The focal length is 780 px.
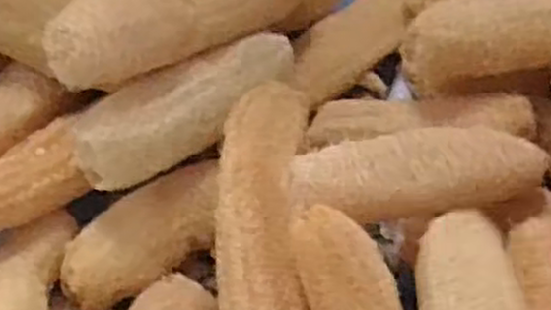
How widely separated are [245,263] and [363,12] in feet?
0.99

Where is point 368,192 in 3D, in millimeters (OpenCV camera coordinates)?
(65, 26, 559)

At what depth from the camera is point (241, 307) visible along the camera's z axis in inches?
21.75

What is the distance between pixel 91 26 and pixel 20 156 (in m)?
0.14

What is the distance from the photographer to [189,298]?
1.928 feet

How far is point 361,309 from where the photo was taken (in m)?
0.53

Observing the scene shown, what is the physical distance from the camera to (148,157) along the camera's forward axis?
23.75 inches

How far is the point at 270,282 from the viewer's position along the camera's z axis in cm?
55.9

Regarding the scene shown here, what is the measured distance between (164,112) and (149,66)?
3.8 cm

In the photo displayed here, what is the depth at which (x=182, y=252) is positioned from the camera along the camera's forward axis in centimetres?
63.9

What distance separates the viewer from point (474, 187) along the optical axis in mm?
591

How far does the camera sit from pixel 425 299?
0.55m

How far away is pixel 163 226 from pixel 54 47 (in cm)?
17.0

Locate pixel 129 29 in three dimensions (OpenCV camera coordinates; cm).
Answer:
(-10.8, -9.3, 57.0)

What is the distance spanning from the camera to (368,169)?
0.56 meters

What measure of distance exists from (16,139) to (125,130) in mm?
124

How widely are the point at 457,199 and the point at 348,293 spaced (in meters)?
0.12

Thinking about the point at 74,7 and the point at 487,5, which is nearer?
the point at 74,7

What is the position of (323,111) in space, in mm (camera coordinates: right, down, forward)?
(43, -40, 713)
